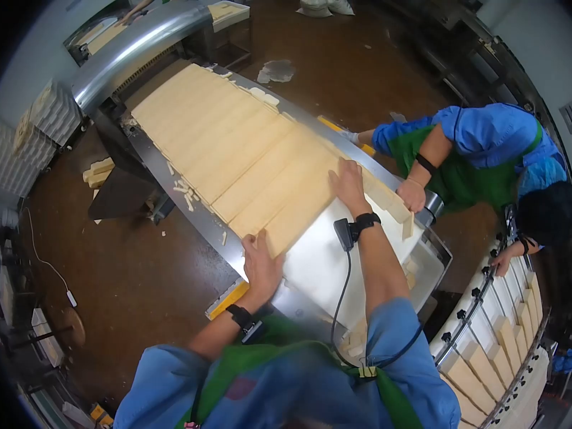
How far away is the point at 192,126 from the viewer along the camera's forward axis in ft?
2.248

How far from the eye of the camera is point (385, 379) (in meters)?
0.196

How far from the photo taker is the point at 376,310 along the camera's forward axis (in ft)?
1.039

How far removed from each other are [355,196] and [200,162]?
0.470 metres

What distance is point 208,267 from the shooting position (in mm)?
1514

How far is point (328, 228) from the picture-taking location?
0.623 meters

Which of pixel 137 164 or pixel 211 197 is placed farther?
pixel 137 164

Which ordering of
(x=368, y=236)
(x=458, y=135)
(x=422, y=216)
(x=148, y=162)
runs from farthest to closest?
(x=148, y=162) > (x=422, y=216) > (x=458, y=135) > (x=368, y=236)

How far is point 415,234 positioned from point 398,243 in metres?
0.065

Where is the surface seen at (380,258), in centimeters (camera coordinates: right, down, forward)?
(17.3, 8.0, 37.5)

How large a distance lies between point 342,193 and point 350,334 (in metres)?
0.401

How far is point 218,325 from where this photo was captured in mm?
387

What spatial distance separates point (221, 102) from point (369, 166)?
57.8 centimetres

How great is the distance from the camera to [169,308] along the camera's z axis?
1441 mm

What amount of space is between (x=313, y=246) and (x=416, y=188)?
36.6 cm

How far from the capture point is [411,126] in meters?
0.916

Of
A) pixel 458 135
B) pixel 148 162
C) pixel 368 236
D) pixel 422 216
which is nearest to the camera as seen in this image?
pixel 368 236

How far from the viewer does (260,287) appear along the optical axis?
47.2 centimetres

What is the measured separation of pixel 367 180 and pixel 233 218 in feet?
1.317

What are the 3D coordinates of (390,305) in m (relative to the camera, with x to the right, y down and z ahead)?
(0.167, 0.148, 0.306)

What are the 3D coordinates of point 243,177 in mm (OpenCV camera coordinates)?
(-123, -105, 617)

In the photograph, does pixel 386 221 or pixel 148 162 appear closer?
pixel 386 221

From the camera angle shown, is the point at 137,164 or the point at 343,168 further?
the point at 137,164
